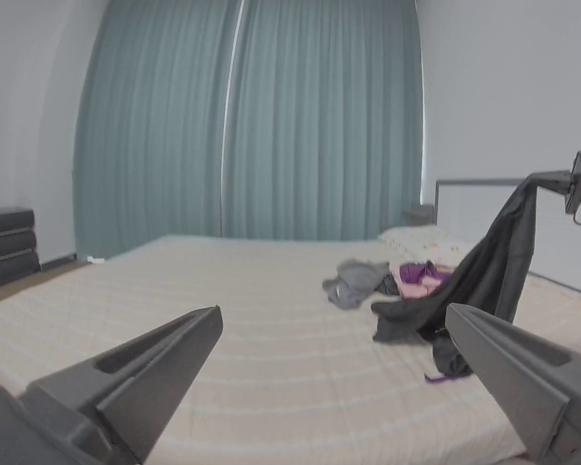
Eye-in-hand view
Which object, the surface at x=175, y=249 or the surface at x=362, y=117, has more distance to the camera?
The surface at x=362, y=117 is further away.

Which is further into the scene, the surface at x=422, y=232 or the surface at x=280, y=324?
My answer is the surface at x=422, y=232.

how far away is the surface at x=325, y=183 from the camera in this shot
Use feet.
Maybe 6.3 ft.

